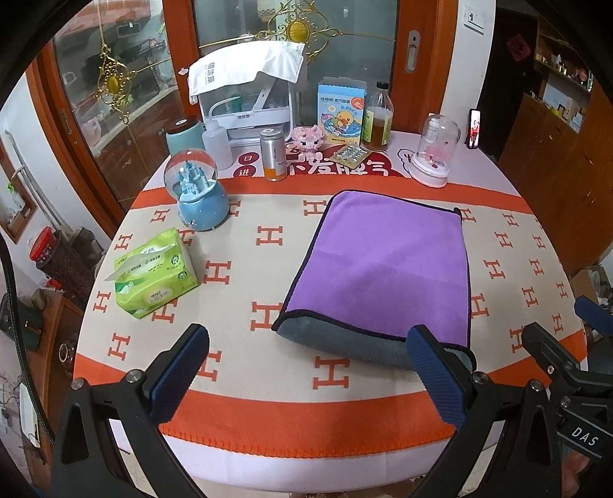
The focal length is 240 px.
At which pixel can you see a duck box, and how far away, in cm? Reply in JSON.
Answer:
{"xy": [341, 111], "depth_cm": 52.8}

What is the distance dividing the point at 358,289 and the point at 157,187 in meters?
0.569

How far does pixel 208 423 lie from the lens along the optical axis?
0.777 feet

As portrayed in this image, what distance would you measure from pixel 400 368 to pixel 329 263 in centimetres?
19.2

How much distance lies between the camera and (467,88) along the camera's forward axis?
1.671 ft

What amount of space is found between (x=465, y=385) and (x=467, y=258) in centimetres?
40.5

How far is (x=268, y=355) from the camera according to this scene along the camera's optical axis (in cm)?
29.6

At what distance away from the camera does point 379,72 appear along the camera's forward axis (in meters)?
0.559

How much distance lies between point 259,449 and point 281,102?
0.709 metres

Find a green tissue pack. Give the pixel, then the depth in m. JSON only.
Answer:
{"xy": [153, 272], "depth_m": 0.300}

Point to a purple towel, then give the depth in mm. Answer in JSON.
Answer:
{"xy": [383, 264], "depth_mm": 369}

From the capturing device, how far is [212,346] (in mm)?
301

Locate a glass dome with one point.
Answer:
(435, 153)

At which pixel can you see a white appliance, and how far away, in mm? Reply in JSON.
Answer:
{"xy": [249, 96], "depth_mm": 495}

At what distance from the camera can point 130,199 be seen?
0.973m

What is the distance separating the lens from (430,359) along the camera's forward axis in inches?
3.37

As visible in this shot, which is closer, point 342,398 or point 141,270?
point 342,398

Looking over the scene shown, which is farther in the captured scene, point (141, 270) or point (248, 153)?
point (248, 153)

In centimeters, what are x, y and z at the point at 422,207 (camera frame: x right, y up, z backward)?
(24.8, 10.9, -44.5)

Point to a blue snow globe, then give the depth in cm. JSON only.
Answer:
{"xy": [199, 192], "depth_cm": 37.6}

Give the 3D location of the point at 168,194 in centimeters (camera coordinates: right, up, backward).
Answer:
(-33.9, 16.2, -50.1)

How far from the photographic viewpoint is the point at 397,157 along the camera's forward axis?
0.578m

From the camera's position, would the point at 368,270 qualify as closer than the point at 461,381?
No
